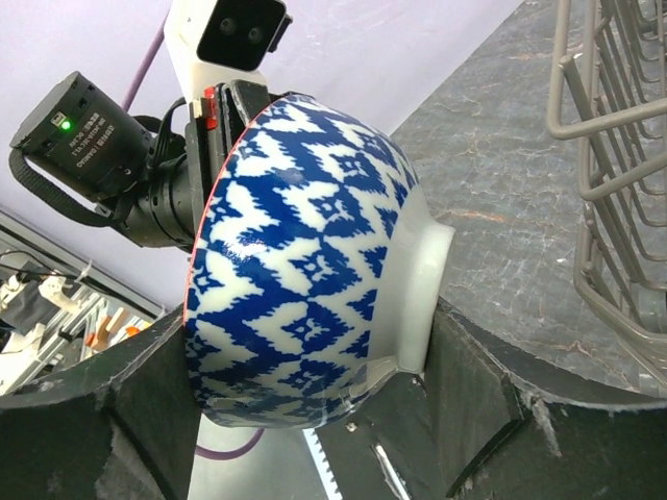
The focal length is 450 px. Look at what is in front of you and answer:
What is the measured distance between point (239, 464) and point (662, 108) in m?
0.495

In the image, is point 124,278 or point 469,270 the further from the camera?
point 124,278

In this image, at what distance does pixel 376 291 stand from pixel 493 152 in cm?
46.7

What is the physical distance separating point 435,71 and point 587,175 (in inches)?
25.47

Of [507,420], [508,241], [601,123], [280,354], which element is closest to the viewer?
[507,420]

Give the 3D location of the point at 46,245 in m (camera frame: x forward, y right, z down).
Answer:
(0.649, -0.425, -0.007)

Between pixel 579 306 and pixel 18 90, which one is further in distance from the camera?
pixel 18 90

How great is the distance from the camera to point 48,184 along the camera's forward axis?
0.772 ft

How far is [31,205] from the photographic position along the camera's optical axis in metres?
0.631

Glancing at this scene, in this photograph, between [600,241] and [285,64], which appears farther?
[285,64]

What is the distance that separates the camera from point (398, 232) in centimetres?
12.0

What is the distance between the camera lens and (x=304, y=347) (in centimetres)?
11.0

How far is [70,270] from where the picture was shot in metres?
0.681

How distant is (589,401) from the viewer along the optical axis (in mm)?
63

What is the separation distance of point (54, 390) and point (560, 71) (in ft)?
0.628

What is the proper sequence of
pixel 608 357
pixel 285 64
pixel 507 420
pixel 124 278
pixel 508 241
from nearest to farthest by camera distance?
pixel 507 420, pixel 608 357, pixel 508 241, pixel 285 64, pixel 124 278

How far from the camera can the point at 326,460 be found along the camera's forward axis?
42.1cm

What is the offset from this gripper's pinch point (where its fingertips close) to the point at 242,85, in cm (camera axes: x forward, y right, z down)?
(6.3, -3.8, -9.5)

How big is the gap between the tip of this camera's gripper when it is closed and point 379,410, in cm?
30.1

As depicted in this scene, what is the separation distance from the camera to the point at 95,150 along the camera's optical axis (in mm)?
242

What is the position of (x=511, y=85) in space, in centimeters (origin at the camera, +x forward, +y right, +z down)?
(58.0, 22.7, -21.0)

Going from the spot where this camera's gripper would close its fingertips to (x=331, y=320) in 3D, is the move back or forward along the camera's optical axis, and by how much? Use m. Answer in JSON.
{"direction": "back", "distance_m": 0.040}

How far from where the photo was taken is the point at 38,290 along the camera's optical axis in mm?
1178

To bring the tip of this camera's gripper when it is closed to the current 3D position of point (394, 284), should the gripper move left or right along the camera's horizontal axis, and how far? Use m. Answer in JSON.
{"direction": "right", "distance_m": 0.022}

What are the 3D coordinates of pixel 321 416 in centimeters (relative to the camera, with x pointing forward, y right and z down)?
(12.7, -0.4, 4.7)

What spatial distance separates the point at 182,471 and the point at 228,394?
0.067 feet

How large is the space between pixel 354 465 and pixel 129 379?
366mm
